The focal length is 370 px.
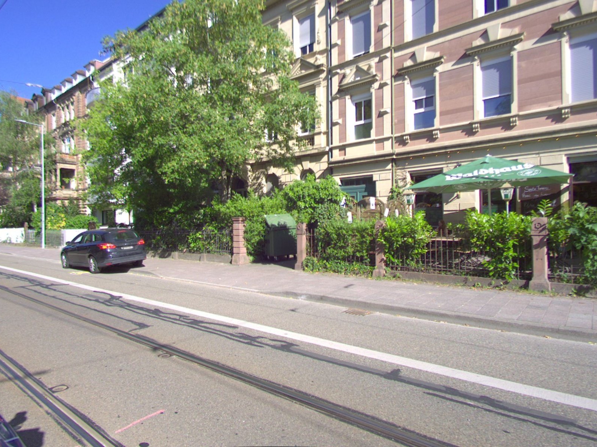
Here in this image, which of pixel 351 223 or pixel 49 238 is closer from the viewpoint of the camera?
pixel 351 223

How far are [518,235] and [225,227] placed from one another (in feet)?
31.3

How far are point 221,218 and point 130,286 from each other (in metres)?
4.61

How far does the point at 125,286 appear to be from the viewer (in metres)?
10.3

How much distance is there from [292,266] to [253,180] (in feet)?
30.4

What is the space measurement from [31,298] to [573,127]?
632 inches

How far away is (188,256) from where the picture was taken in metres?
15.3

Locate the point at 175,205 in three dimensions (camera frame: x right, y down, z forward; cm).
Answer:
(-537, -78, 1601)

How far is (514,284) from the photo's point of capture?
319 inches

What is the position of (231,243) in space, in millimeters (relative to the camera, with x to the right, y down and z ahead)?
(-2498, 723, 13678)

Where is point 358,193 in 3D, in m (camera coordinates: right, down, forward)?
(2.72, -1.33, 17.10)

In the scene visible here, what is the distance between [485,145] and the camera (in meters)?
13.7

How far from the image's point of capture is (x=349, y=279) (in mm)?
10055

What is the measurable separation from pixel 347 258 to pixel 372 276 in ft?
3.22

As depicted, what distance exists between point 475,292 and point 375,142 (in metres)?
9.46

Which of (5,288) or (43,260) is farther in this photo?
(43,260)

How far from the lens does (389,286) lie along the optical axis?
8.95m

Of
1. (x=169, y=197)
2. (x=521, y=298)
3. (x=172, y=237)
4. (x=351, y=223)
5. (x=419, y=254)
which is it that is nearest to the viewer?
(x=521, y=298)

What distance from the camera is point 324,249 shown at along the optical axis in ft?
36.7

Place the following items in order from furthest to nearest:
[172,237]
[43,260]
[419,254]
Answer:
[43,260], [172,237], [419,254]

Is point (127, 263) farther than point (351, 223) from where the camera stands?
Yes

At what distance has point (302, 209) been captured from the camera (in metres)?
10.9

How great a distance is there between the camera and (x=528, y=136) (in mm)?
12842
